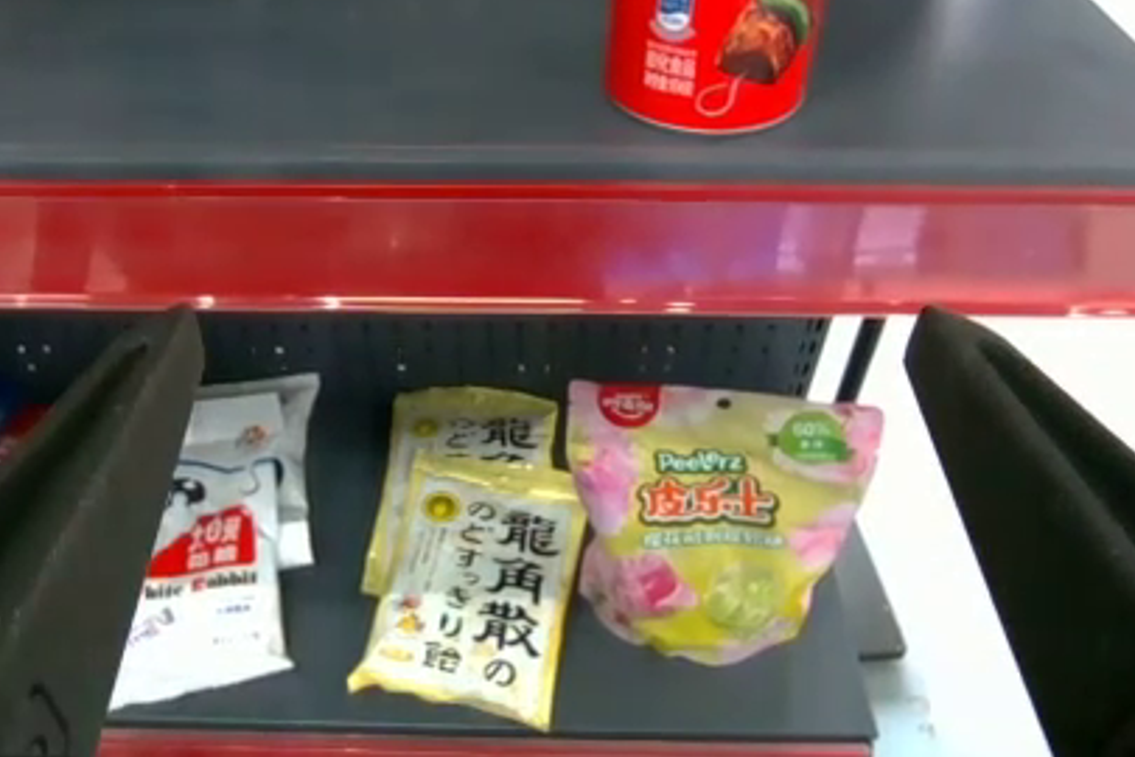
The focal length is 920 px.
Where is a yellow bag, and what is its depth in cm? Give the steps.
Pixel: (466, 635)
Endpoints: (399, 569), (566, 602)
Span in pixels = √((566 - 399)² + (602 - 569)²) = 170 px
Real span ≈ 11.7 cm
Depth = focal length × real span / span in pixels = 920 × 11.7 / 170 = 63.3 cm
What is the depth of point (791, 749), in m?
0.585
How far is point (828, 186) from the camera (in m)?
0.267
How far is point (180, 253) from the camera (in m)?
0.276
